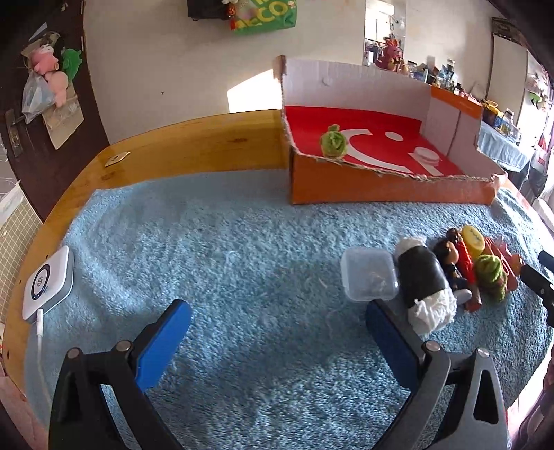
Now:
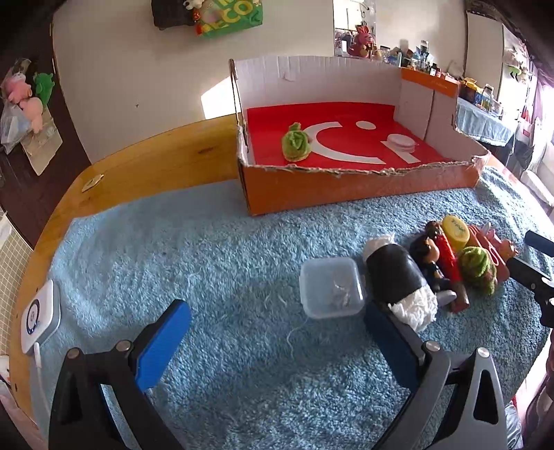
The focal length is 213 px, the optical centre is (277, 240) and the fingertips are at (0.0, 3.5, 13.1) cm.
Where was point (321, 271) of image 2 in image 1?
[361, 258]
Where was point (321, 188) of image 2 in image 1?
[359, 186]
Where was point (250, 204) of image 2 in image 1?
[293, 192]
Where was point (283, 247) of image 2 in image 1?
[322, 235]
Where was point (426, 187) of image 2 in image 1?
[448, 198]
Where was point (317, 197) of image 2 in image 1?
[354, 194]
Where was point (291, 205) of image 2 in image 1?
[330, 198]
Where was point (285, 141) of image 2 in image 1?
[325, 139]
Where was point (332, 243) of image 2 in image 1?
[367, 237]
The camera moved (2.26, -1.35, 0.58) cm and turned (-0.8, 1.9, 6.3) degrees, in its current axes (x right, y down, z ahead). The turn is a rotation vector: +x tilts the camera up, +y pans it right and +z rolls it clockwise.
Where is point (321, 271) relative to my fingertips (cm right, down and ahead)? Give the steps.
Same point in image 1: (361, 258)
Lens distortion: too large to triangulate
Depth ≈ 13.0 cm
Right of the camera = (x - centre x) · depth / focal length = (321 - 277) · 13.0 / 213 = 2.7 cm
Down from the camera = (y - centre y) · depth / focal length = (271 - 240) · 13.0 / 213 = 1.9 cm
From the fingertips = (right, down, depth) - fingertips = (2.7, 1.9, 13.0) - (0.0, 3.5, 13.1) = (2.7, -1.6, -0.1) cm
Is that point where the fingertips would close? maybe
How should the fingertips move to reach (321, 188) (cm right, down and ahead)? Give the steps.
Same point in image 1: (359, 186)
Lens distortion: too large to triangulate
Depth ≈ 14.3 cm
Right of the camera ≈ 3.1 cm
Down from the camera ≈ -3.6 cm
From the fingertips = (right, down, depth) - fingertips = (3.1, -3.6, 14.3) - (0.0, 3.5, 13.1) = (3.1, -7.1, 1.2) cm
Is that point where the fingertips would close? no
